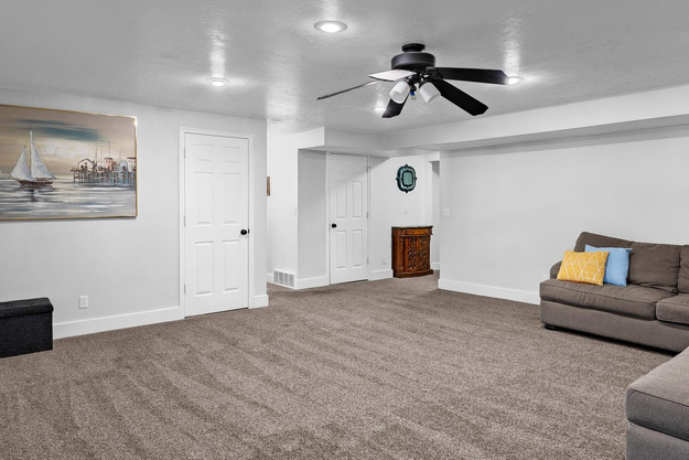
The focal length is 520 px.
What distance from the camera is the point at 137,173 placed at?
5607mm

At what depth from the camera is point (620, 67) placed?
13.0 ft

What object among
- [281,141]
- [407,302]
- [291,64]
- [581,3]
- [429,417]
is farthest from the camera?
[281,141]

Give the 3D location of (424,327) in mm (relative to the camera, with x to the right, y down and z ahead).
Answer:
(848, 1000, 5482)

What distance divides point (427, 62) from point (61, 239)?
12.9 ft

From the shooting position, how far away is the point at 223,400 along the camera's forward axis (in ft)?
11.6

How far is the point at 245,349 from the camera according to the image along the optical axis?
4.73 m

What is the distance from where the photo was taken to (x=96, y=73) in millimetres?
4270

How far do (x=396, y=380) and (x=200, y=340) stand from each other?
2.09m

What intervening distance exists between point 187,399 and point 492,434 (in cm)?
195

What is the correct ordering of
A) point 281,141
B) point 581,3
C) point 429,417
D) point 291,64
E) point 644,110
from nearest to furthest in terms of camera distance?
point 581,3 < point 429,417 < point 291,64 < point 644,110 < point 281,141

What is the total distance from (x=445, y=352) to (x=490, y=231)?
118 inches

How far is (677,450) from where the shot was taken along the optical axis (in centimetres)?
223

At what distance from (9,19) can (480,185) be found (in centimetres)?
573

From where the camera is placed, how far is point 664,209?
5.42 metres

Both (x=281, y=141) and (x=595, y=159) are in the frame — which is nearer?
(x=595, y=159)

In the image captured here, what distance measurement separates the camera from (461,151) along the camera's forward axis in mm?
7486

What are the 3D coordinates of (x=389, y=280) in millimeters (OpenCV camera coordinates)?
(763, 823, 8687)

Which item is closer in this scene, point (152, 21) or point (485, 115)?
point (152, 21)

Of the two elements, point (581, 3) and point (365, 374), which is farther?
point (365, 374)

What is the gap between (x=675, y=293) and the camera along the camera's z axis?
15.7ft

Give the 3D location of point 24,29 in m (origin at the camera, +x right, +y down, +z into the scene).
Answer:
(-1.93, -1.22, 3.20)

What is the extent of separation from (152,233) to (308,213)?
2689mm
